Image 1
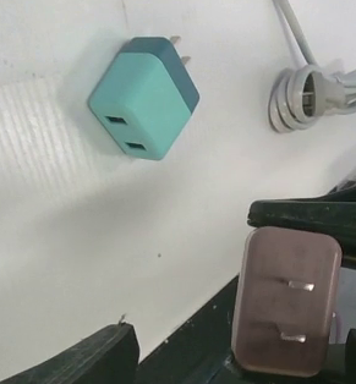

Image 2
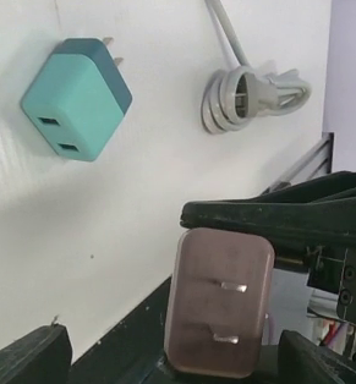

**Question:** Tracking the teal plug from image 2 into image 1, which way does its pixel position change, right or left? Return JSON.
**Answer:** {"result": "right"}

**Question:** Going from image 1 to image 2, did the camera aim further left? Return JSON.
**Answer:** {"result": "no"}

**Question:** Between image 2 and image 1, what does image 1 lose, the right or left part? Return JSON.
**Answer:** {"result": "right"}

